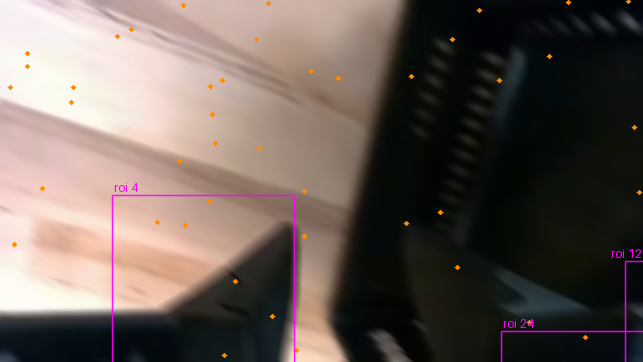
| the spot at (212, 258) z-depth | 16.2 centimeters. |
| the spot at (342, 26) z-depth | 13.8 centimeters. |
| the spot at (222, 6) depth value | 13.1 centimeters. |
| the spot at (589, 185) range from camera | 13.7 centimeters. |
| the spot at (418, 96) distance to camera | 14.8 centimeters. |
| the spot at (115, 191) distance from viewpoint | 14.8 centimeters. |
